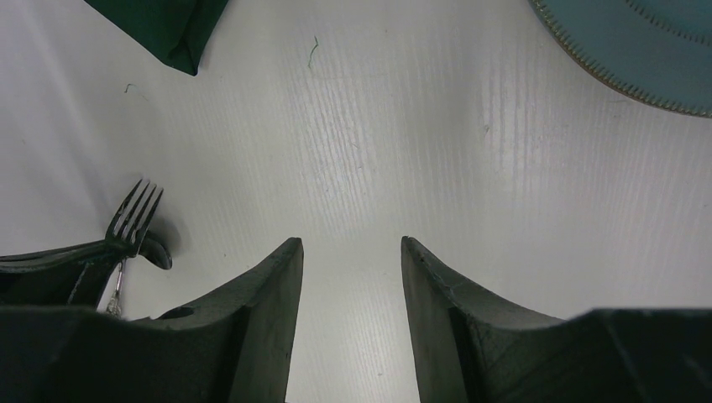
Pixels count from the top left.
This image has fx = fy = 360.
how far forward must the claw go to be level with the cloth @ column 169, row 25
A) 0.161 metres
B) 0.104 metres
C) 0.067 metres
B
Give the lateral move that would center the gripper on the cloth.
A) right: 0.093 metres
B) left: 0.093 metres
B
